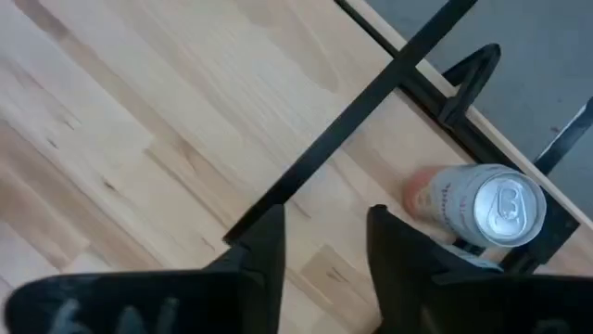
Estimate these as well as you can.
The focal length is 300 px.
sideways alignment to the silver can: right 4.7 inches
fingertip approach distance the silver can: 3.8 inches
